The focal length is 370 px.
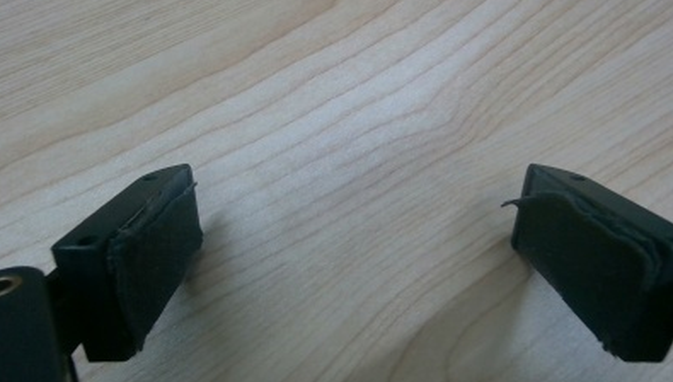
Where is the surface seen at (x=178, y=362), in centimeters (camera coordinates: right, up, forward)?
(-3.9, -4.2, 8.9)

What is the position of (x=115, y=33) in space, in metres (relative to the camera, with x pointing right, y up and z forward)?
(-0.081, 0.058, 0.132)

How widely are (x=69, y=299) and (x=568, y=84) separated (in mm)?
152

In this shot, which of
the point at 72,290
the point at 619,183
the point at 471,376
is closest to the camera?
the point at 72,290

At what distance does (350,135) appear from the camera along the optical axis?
0.384 feet

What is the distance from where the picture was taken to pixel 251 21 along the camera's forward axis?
0.136 metres

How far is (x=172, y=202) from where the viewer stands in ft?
0.257

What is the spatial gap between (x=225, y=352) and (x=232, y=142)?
6.0 cm

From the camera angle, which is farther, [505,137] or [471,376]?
[505,137]

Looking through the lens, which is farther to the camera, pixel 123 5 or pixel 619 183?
pixel 123 5

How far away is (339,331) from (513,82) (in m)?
0.100

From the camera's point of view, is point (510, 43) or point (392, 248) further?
point (510, 43)

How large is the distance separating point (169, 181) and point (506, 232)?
0.089 metres

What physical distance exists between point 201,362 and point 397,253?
0.187 feet

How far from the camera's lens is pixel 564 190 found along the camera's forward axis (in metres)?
0.078

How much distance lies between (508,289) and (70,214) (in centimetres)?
12.3

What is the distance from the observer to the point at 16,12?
0.135 m

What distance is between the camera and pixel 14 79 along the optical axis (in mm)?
122

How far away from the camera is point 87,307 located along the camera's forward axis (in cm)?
6.1

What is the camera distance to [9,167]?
0.356 feet

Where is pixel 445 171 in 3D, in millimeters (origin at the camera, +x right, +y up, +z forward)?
(33, 6, 113)

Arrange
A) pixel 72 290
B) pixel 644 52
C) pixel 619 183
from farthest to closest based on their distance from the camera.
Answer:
pixel 644 52 > pixel 619 183 > pixel 72 290

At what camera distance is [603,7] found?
0.145 metres
